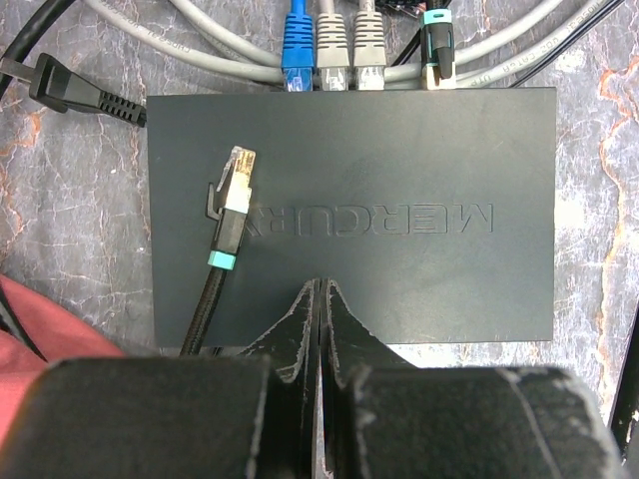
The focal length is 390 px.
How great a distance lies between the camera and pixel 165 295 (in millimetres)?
154

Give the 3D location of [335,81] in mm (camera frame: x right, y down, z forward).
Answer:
(4, -64, 157)

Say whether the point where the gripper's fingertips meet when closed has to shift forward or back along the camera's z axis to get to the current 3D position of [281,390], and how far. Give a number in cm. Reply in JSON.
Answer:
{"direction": "back", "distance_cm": 10.7}

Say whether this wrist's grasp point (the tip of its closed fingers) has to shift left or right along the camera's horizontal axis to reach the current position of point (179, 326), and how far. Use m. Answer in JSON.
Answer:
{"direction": "left", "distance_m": 0.056}

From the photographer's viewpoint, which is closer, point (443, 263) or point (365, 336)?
point (365, 336)

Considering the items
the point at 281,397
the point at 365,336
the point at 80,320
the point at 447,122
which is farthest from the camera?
the point at 80,320

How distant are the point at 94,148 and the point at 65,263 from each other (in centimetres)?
5.7

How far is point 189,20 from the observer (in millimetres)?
183

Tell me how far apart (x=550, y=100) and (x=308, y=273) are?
11.5cm

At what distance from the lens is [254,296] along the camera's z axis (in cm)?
15.4

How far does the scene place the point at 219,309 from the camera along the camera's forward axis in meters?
0.154

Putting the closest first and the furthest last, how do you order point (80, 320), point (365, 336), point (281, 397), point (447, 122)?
1. point (281, 397)
2. point (365, 336)
3. point (447, 122)
4. point (80, 320)

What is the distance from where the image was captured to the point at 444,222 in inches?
6.00

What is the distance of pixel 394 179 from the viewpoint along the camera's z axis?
15.2 centimetres

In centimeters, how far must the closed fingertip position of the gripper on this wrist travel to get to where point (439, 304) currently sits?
4.7

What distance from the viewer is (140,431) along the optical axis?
1.19 inches

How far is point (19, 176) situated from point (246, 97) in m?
0.124

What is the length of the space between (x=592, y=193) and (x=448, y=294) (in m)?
0.092

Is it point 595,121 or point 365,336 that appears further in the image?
point 595,121

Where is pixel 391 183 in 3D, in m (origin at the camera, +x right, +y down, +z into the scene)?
(0.026, -0.022, 0.152)

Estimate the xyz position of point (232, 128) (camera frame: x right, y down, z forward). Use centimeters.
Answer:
(-3.6, -4.4, 15.2)

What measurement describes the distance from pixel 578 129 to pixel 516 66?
0.041 metres

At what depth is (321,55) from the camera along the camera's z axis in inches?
6.18

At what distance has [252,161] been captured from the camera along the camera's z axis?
149 mm

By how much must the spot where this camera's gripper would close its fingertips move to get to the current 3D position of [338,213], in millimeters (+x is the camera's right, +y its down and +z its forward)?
(7, -30, 3)

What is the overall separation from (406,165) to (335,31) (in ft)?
0.203

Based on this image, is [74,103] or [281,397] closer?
[281,397]
